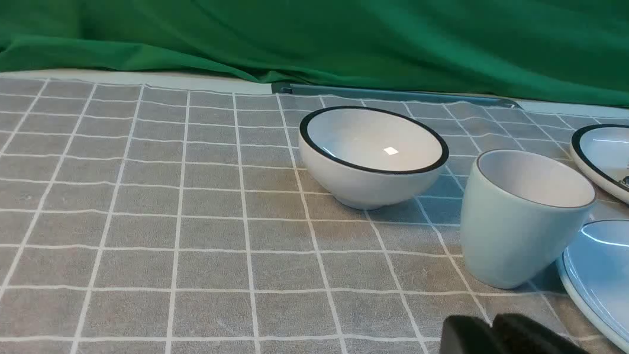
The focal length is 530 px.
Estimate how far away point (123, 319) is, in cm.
30.0
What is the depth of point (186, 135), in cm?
48.7
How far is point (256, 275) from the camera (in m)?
0.34
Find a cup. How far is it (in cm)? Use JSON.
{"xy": [524, 219], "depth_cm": 31.7}
